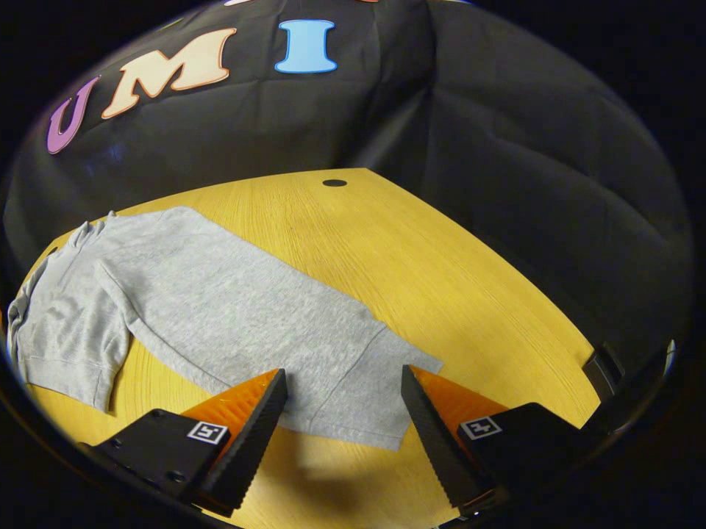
Give me the range from the camera to the spot at pixel (378, 114). Round it.
56 cm
The spot at pixel (203, 358) is less than 10 cm from camera, true? (Y/N)
N
Find the depth of the spot at pixel (238, 171). Round it.
54 cm
